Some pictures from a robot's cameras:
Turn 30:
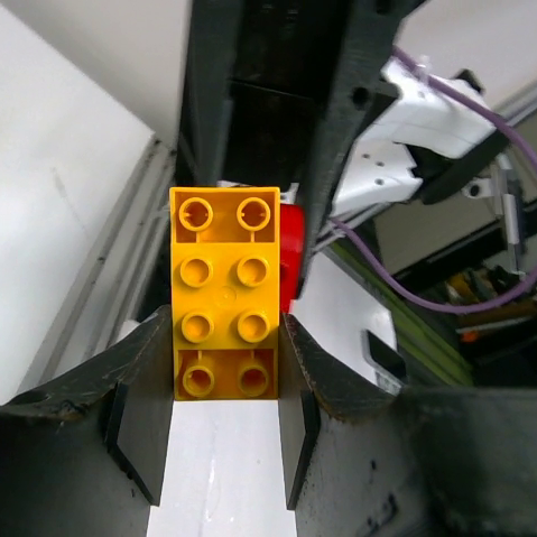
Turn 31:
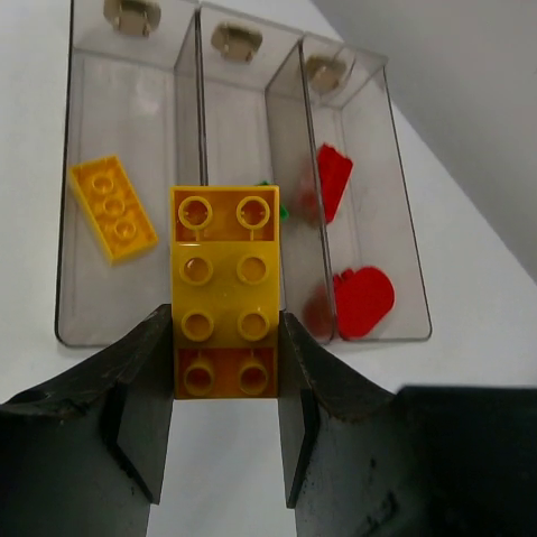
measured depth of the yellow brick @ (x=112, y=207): 27.2 cm
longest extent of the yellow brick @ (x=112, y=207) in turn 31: 6.6 cm
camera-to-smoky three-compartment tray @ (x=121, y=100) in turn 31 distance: 31.7 cm
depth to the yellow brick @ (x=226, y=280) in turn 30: 13.4 cm
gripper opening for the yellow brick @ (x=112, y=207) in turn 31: 3.5 cm
